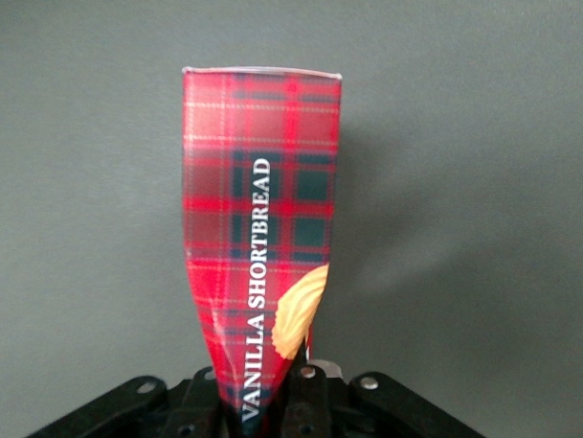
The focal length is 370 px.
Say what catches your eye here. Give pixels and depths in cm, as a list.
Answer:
- box [258, 244]: 9.9 cm

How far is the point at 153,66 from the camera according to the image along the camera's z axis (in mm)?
209

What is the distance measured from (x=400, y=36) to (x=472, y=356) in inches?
7.20

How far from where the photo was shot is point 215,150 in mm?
97

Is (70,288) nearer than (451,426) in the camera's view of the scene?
No

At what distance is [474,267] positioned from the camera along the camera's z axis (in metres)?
0.207

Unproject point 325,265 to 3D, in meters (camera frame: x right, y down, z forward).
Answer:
(0.009, 0.013, 0.102)

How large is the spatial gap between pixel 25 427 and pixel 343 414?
24.5cm

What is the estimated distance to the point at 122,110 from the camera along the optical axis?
0.213 meters

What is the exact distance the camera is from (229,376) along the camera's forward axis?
0.101 m

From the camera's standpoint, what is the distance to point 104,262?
0.734 feet

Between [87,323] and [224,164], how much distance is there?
0.189 m

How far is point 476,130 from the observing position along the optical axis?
199mm

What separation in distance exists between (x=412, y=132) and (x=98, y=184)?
183mm

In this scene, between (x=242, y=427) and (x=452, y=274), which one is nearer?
(x=242, y=427)

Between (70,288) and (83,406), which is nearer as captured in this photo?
(83,406)

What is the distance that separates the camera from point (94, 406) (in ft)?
0.328

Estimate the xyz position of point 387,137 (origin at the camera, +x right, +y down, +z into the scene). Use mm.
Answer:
(52, -45, 203)
